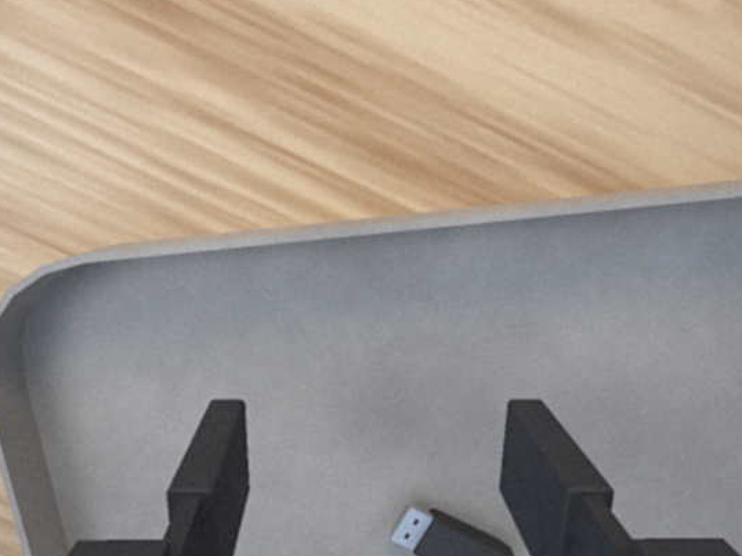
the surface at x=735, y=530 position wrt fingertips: right 5.1 in, down 2.2 in, forward 1.4 in
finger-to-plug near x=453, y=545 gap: 2.8 in
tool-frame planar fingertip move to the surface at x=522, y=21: right 1.7 in, up 4.1 in
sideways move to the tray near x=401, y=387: right 0.5 in
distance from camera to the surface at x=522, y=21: 5.8 in
